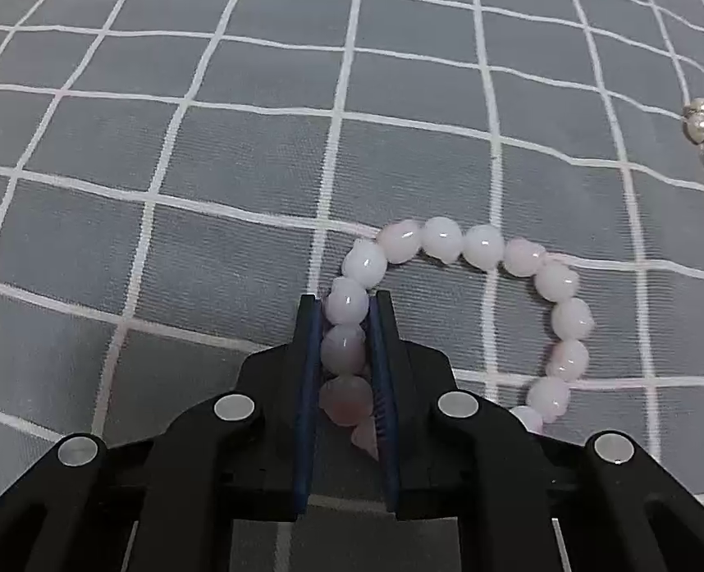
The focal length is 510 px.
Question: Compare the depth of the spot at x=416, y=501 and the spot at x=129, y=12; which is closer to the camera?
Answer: The spot at x=416, y=501

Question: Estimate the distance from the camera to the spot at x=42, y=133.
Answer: 0.142 metres

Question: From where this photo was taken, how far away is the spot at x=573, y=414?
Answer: 0.124 metres

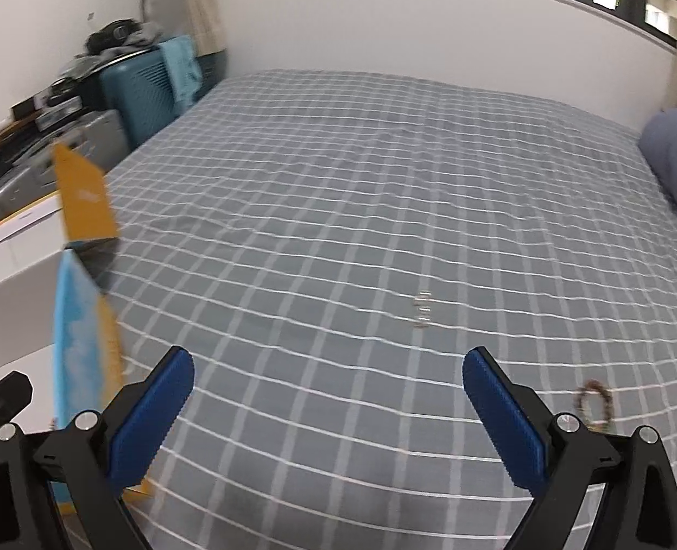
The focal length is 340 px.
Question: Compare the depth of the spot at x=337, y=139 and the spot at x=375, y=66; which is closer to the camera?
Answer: The spot at x=337, y=139

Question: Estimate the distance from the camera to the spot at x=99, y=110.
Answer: 0.708 metres

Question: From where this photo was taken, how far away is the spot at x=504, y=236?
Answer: 0.475 metres

